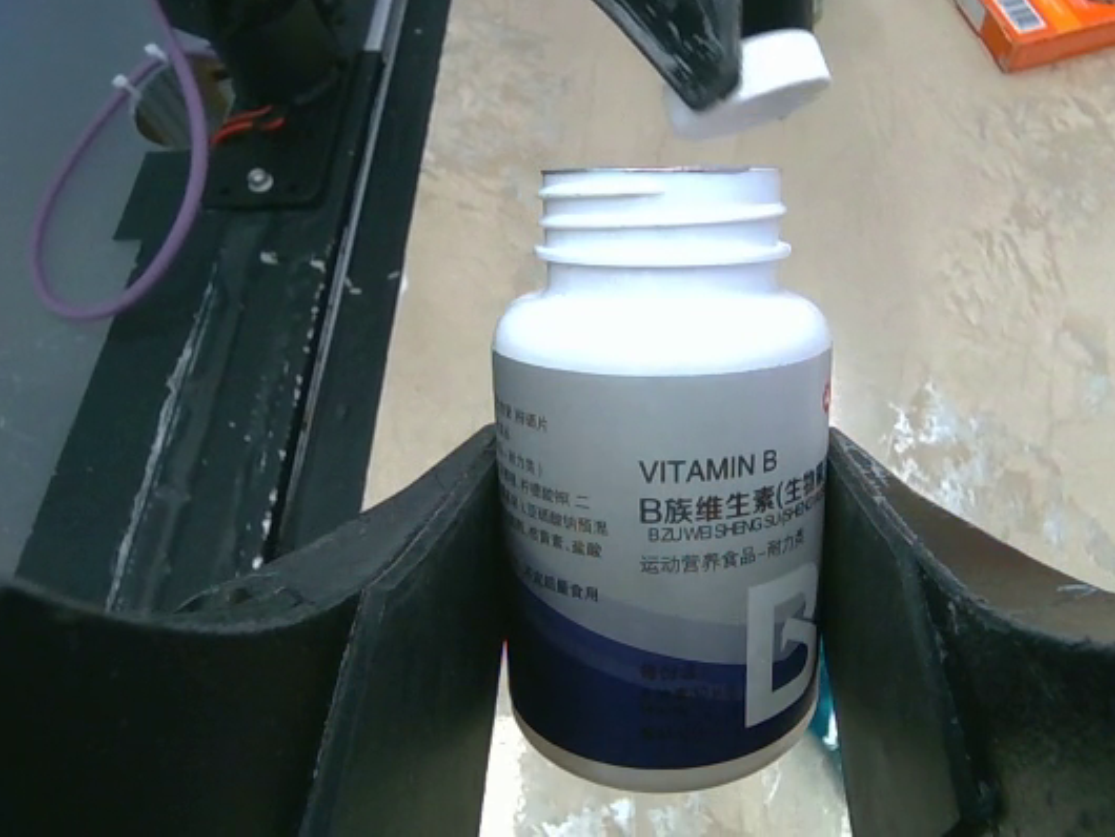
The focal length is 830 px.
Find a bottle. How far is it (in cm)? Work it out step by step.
Pixel: (663, 379)
Edge pixels: (659, 170), (666, 790)
Apparent size = √((666 - 659)² + (790 - 170)²) = 620 px
Actual size ≈ 8.2 cm
Depth = focal length × actual size / apparent size = 830 × 8.2 / 620 = 11.0 cm
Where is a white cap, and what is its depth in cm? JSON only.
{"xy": [785, 70], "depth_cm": 17.7}
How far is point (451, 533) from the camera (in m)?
0.10
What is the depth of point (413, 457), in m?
0.39
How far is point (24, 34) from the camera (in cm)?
55.3
